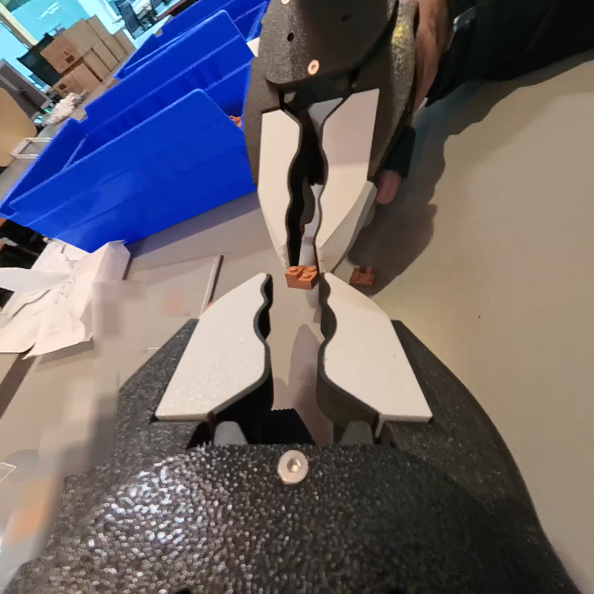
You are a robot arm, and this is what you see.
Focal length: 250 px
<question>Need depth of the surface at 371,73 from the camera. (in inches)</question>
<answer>It's roughly 4.5 inches from the lens.</answer>
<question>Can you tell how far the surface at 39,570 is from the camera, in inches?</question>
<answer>That's 1.6 inches.</answer>
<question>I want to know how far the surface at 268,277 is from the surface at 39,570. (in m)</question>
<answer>My estimate is 0.100 meters.</answer>
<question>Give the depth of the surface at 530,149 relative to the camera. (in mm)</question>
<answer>I'd estimate 172 millimeters.</answer>
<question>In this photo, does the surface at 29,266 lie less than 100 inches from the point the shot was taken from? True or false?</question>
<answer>true</answer>
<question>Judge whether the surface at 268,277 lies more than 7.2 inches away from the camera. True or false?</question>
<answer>false</answer>
